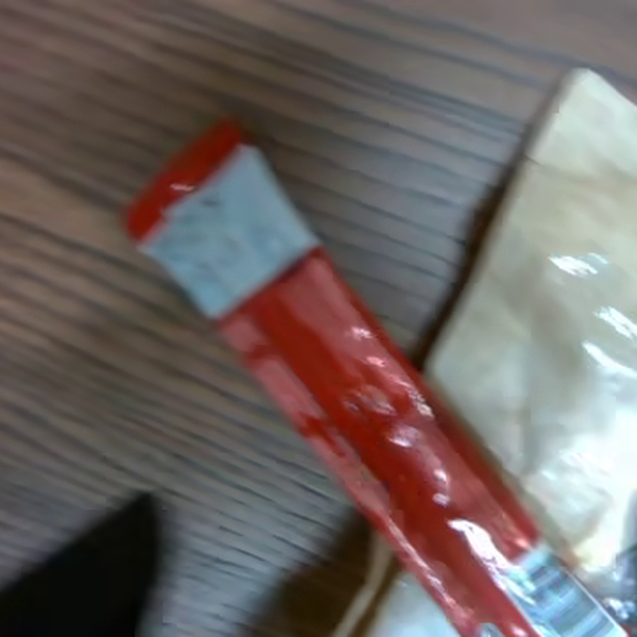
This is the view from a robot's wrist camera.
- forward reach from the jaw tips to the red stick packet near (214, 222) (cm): 4.8
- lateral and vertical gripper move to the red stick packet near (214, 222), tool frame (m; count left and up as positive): 0.037, 0.037
